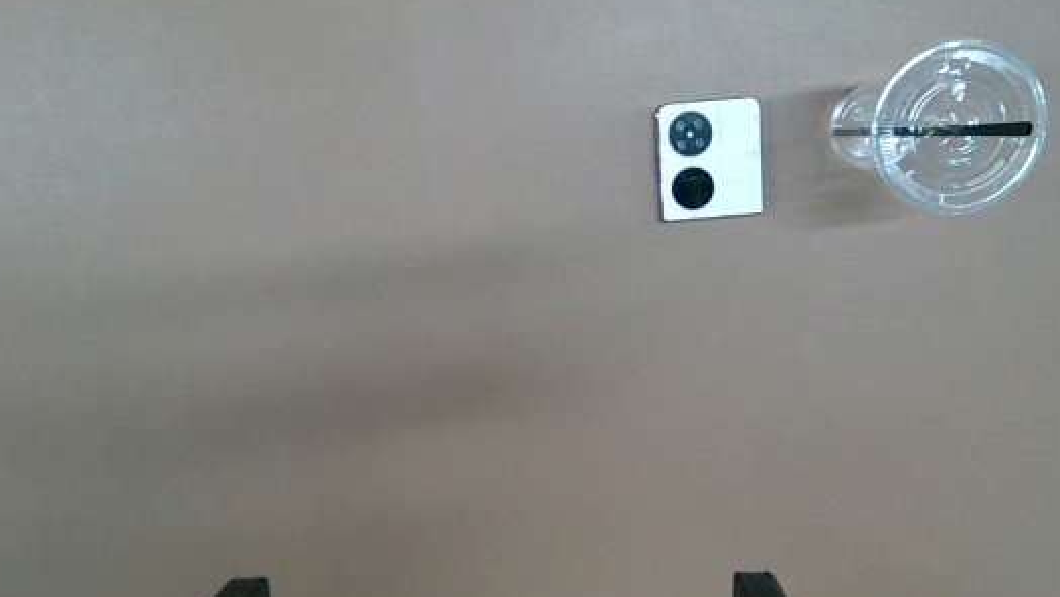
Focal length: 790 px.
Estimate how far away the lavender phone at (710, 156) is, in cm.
58.4
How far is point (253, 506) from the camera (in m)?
0.662
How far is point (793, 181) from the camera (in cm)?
58.7
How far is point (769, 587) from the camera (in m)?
0.140
